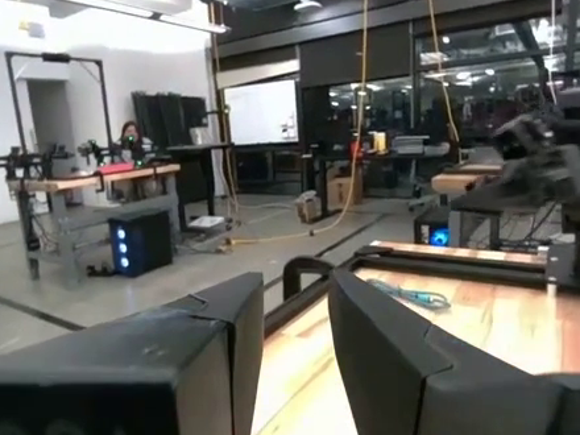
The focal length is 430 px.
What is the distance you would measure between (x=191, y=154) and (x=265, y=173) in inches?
61.18

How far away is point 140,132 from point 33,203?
43.12 inches

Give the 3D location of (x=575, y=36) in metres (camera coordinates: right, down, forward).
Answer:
(2.376, -1.518, 3.747)

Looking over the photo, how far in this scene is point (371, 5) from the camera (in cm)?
433.5

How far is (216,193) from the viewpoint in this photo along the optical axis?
15.056 ft

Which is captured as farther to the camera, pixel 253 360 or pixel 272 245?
pixel 272 245

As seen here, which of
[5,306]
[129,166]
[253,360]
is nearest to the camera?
[253,360]

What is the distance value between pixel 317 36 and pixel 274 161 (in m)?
1.508

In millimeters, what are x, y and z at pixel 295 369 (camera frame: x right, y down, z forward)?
(6, 176, 496)

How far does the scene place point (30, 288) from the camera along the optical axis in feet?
9.580

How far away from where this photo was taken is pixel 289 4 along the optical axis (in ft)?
15.221

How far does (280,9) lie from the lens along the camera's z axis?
4.683 metres

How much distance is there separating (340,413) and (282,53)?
15.717 feet

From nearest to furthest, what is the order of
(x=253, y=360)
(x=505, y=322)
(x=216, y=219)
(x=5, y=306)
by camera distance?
(x=253, y=360) → (x=505, y=322) → (x=5, y=306) → (x=216, y=219)

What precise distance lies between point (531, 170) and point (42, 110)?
4.820 metres

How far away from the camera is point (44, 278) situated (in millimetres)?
3107

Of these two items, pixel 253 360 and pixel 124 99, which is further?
pixel 124 99

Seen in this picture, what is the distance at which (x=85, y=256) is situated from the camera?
3.252 m

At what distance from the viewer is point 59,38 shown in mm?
4451

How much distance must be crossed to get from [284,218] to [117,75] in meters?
2.476

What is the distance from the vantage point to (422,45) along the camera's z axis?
428.2 cm

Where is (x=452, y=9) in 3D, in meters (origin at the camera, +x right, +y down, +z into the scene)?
(1.533, -1.971, 4.159)

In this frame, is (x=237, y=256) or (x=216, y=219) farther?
(x=216, y=219)
